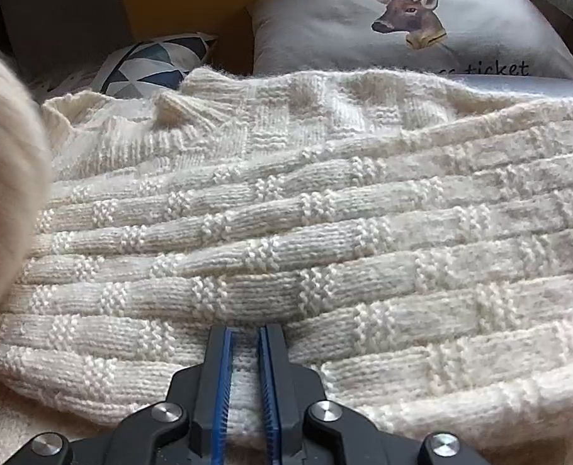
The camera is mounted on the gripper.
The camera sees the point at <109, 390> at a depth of 0.10 m.
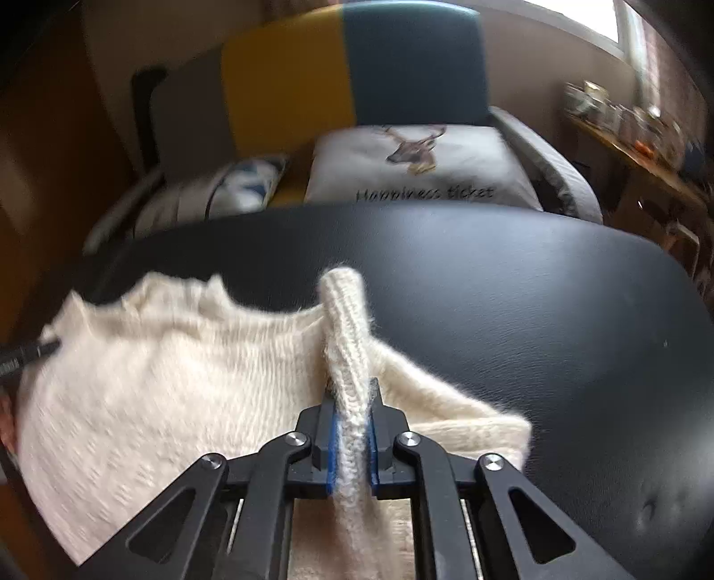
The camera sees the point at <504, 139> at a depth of 0.49 m.
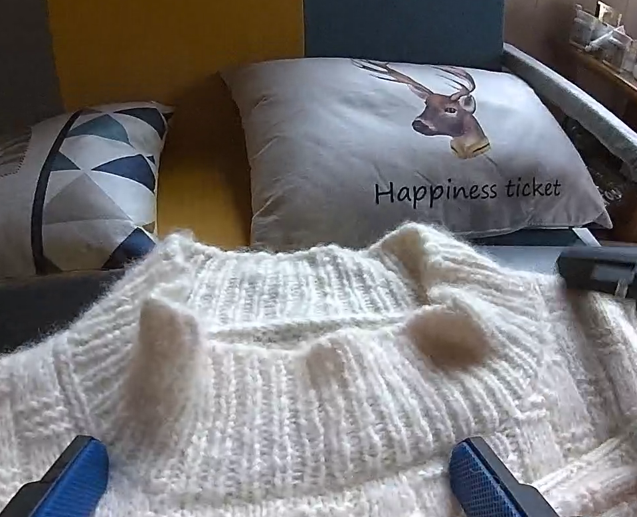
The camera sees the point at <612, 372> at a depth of 0.12 m.
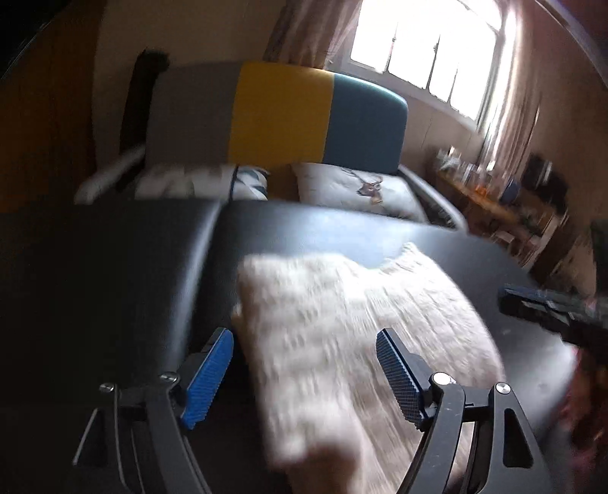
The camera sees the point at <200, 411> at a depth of 0.07 m.
